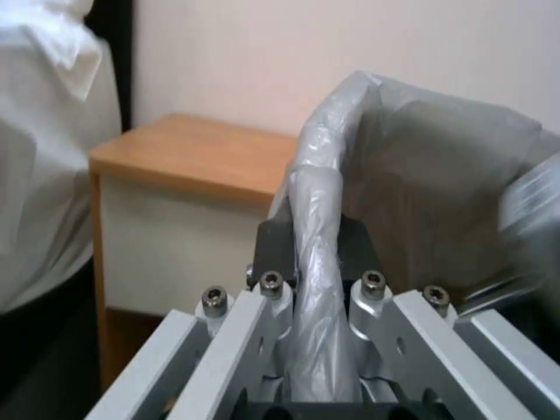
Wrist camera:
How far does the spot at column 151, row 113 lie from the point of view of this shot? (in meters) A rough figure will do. roughly 0.63 m
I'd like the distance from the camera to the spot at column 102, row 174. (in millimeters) roughly 329 mm
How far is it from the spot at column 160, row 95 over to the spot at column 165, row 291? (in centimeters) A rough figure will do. roughly 38 cm
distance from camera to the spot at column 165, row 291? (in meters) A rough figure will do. roughly 0.37 m
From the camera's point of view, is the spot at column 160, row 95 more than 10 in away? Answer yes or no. yes
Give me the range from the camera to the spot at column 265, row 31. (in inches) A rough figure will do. roughly 23 in
